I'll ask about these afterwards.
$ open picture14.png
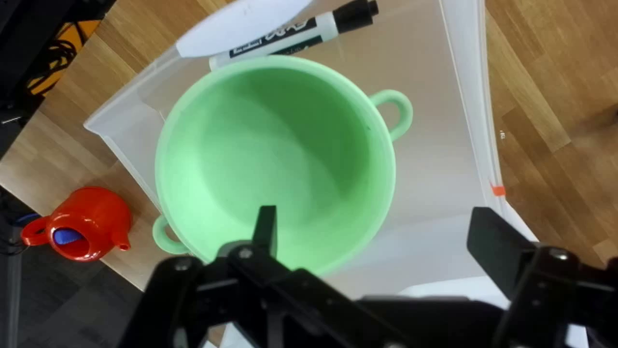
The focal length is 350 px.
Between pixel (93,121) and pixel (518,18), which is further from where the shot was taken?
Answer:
pixel (518,18)
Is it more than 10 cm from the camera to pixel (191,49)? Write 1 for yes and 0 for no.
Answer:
1
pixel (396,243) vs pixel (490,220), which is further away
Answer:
pixel (396,243)
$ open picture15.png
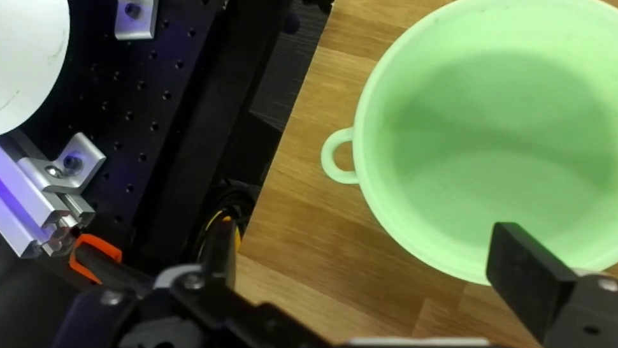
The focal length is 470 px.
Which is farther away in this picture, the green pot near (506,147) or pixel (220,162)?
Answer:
pixel (220,162)
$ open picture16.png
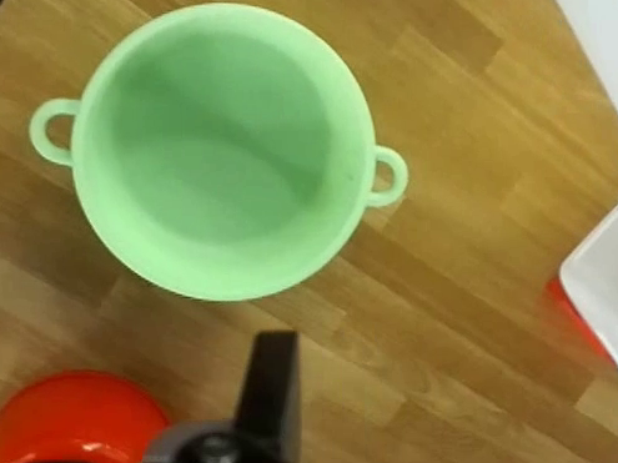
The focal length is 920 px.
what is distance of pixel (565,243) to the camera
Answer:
57.8 cm
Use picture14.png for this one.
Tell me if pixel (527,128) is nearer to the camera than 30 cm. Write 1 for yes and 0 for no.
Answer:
0
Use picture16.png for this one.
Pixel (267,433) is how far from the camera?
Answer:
12.5 cm
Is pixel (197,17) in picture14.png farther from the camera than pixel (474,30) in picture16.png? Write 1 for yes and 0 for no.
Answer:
0
